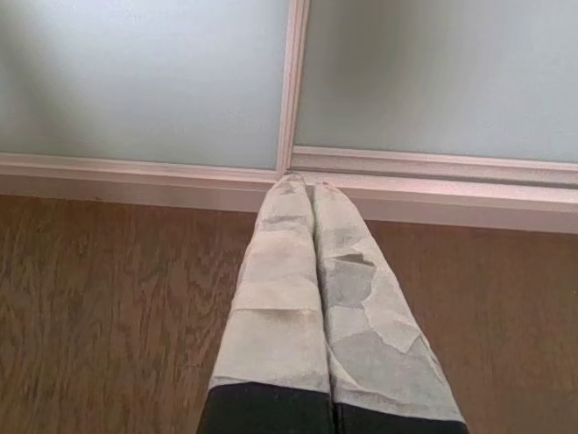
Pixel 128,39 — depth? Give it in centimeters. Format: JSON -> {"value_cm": 55.4}
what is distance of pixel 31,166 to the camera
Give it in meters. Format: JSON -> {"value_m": 0.740}
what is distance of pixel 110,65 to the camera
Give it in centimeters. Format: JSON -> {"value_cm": 58.6}
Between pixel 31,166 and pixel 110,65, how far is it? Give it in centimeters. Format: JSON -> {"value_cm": 24.0}
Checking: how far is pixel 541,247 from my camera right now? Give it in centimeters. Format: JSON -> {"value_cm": 84.1}
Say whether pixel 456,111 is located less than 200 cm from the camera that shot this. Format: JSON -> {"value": true}
